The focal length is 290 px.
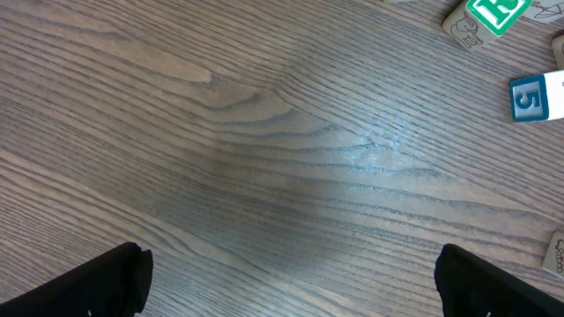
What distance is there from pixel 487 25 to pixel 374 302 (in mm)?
209

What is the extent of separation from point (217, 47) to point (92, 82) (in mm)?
104

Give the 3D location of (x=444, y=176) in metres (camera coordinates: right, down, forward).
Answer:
(0.121, 0.013, 0.214)

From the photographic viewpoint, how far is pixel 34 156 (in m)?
0.23

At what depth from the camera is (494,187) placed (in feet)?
0.70

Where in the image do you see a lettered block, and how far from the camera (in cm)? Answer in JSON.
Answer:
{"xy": [493, 13], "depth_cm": 17.7}

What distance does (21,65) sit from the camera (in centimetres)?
22.5

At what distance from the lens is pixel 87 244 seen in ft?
0.76

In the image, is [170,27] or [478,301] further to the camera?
[170,27]

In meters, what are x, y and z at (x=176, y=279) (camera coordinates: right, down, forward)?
(-0.086, 0.096, 0.228)

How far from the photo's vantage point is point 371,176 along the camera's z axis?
21.6 centimetres

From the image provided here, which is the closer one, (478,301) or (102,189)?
(478,301)

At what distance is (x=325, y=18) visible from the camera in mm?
212

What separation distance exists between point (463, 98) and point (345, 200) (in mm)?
115

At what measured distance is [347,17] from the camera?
0.21 meters

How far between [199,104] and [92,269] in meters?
0.16

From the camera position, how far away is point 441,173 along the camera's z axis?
0.21m
